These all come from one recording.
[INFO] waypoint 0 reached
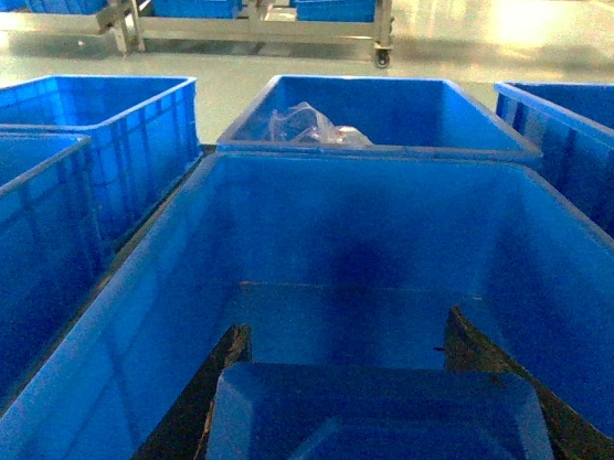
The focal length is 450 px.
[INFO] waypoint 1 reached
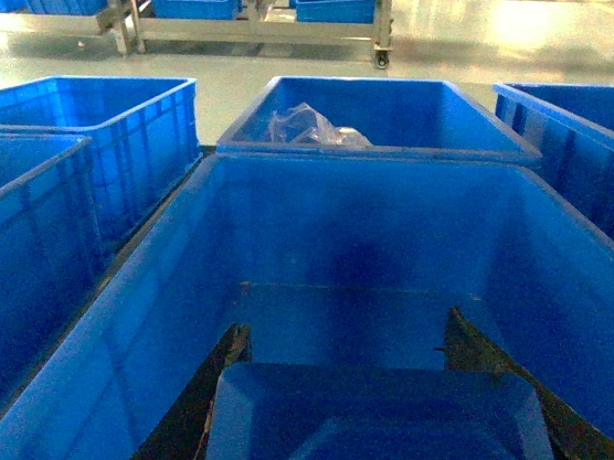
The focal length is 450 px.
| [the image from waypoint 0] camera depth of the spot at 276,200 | 469mm |
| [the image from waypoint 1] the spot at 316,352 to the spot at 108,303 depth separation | 199mm |
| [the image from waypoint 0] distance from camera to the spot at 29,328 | 402mm |
